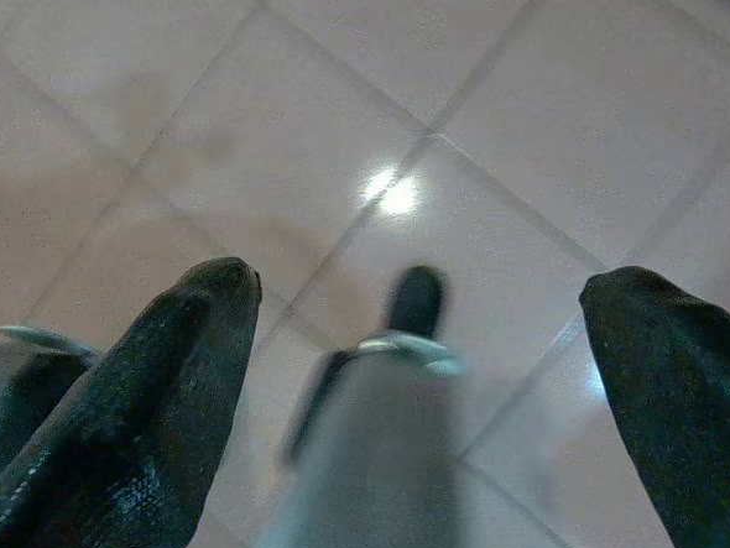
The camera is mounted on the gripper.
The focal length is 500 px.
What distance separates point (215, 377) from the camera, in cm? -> Its depth is about 7.8 cm.
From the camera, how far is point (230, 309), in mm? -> It's about 84 mm away.
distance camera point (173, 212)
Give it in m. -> Close to 0.661 m.
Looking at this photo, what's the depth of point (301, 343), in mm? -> Close to 642 mm.
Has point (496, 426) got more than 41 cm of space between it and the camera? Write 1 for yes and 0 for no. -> 1
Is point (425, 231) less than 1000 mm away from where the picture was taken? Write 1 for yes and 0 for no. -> 1
